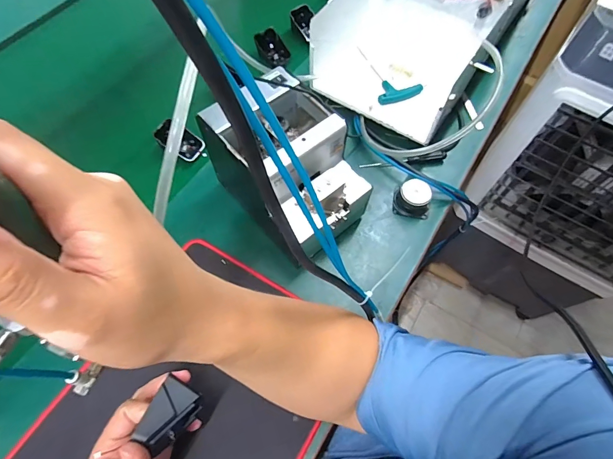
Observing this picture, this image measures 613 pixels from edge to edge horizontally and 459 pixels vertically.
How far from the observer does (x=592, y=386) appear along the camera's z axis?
21.1 centimetres

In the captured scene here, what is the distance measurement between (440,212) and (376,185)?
10.3cm

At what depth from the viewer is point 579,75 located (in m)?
0.54

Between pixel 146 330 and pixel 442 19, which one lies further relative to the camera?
pixel 442 19

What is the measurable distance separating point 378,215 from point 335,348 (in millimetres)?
262

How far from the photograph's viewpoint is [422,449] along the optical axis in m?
0.27

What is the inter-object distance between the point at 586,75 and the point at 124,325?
0.68 meters

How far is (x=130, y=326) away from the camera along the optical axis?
0.509 feet

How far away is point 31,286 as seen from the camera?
4.75 inches

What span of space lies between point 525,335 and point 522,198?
510 mm

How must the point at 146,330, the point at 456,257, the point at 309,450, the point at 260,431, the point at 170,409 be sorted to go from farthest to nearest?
the point at 456,257, the point at 260,431, the point at 309,450, the point at 170,409, the point at 146,330

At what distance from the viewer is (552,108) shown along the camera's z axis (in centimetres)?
59.3

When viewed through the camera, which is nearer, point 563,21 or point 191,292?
point 191,292

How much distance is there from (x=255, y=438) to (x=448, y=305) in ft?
2.89

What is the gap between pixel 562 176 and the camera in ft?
2.24

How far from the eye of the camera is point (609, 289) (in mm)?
781

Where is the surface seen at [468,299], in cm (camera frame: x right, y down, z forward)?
(52.0, 22.2, 115.5)

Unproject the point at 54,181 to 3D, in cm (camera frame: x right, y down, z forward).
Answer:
(-10.1, -1.9, 14.5)

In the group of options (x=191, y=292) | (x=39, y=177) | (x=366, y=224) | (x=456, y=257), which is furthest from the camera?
(x=456, y=257)

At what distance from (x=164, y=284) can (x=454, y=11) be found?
1.954 ft

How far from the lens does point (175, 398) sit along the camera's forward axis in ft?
1.11

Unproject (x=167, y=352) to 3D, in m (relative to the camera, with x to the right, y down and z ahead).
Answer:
(-0.069, 0.061, 0.179)

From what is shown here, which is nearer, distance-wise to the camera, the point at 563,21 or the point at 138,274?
the point at 138,274
